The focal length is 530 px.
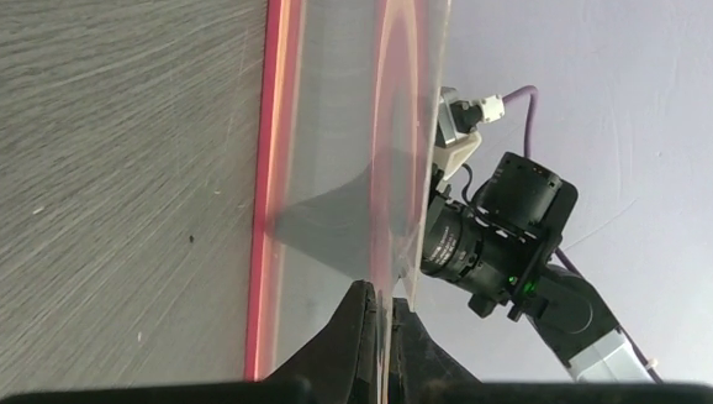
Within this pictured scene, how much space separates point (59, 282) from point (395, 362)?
0.436 ft

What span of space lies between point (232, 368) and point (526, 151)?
399mm

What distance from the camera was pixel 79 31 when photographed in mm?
171

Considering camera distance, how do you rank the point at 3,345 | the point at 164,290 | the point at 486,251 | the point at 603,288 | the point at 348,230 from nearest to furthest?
the point at 3,345
the point at 164,290
the point at 348,230
the point at 486,251
the point at 603,288

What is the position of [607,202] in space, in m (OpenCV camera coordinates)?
(0.300, 0.000, 0.614)

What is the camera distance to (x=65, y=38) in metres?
0.165

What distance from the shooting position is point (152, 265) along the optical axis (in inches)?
9.36

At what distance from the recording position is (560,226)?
1.383 feet

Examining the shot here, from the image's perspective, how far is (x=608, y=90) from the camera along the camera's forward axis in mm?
564

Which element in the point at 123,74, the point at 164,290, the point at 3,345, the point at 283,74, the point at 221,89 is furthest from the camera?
the point at 283,74

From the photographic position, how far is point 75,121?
17.4cm

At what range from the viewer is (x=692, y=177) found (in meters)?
0.589

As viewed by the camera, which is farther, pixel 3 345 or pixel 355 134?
pixel 355 134

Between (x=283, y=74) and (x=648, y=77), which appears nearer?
(x=283, y=74)

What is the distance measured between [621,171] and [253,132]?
0.445 meters

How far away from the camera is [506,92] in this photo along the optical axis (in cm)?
57.9

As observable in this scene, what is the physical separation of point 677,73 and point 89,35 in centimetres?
57.0

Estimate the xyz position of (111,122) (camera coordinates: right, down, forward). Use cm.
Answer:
(-8.5, -2.7, 19.4)

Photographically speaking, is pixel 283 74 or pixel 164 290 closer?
pixel 164 290

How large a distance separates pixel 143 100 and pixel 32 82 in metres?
0.060

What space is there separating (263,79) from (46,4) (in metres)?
0.209

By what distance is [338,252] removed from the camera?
392 mm

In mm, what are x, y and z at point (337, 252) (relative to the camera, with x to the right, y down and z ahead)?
(-13, 38, 392)
